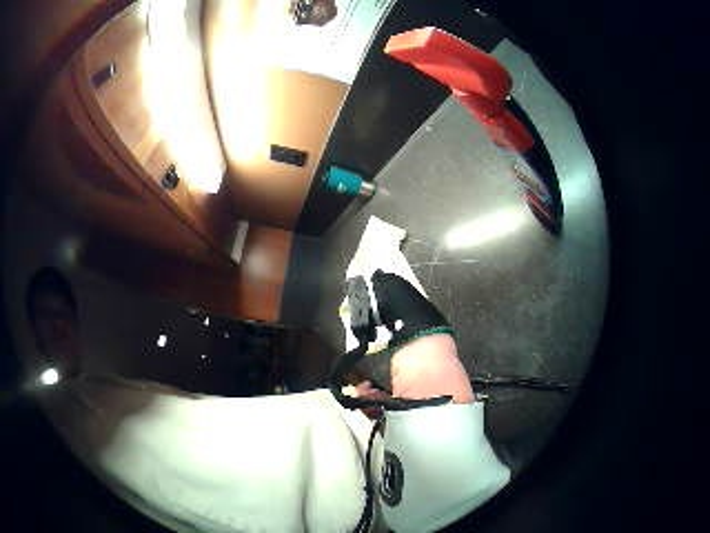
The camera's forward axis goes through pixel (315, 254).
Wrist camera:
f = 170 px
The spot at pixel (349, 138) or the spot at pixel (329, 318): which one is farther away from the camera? spot at pixel (329, 318)
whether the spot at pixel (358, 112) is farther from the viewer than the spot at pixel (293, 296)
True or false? false
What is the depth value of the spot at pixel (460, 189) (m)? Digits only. 0.24
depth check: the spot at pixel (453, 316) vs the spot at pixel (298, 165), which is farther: spot at pixel (298, 165)
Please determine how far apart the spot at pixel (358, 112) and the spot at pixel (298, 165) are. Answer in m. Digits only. 0.29
